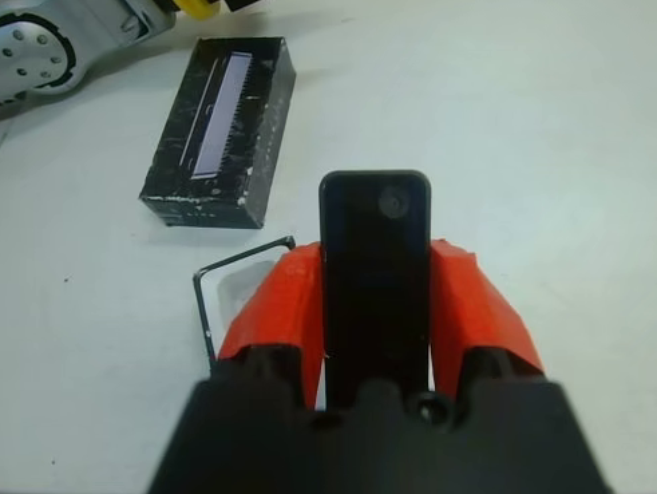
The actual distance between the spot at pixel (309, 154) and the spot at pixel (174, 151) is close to 2.7 in.
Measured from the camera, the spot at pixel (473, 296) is 3.4 in away.
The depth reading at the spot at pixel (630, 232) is 6.9 in.
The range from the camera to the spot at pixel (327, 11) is 11.5 in.
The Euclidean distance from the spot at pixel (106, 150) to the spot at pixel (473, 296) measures 10.0 in.
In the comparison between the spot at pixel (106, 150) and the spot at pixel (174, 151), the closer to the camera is the spot at pixel (174, 151).
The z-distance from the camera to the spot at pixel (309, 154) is 9.2 in.
